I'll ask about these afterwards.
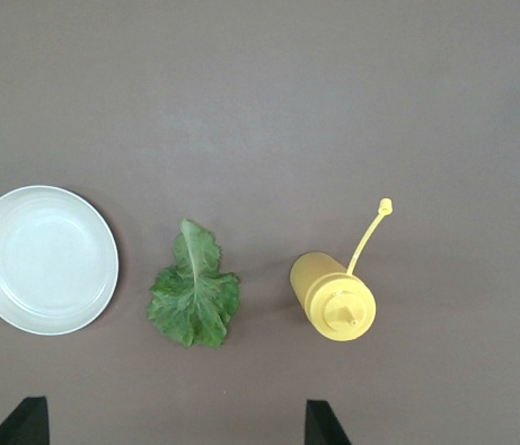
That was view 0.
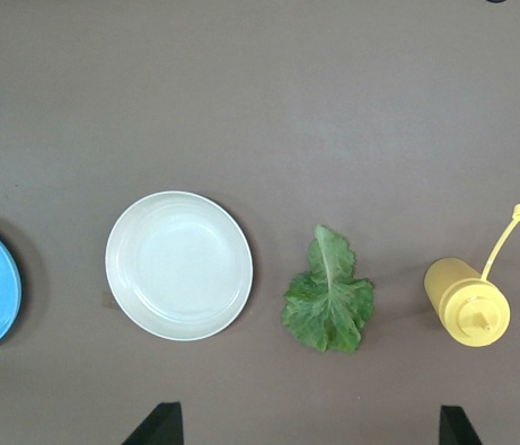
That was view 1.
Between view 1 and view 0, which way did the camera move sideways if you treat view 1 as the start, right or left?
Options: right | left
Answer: right
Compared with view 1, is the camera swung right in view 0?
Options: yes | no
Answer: yes
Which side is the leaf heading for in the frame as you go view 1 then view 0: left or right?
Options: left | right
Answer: left
